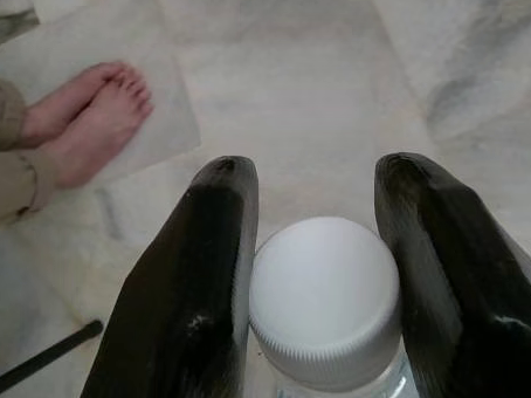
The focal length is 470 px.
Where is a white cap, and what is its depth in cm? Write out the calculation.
Location: (325, 280)
Opposite edges: (320, 218), (328, 390)
Span in the image = √((328 − 320)² + (390 − 218)²) = 172 px
True span ≈ 2.9 cm
Distance = focal length × true span / span in the image = 470 × 2.9 / 172 = 7.9 cm
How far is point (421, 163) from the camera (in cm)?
8.5
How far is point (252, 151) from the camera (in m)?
0.737
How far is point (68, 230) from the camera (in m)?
0.820
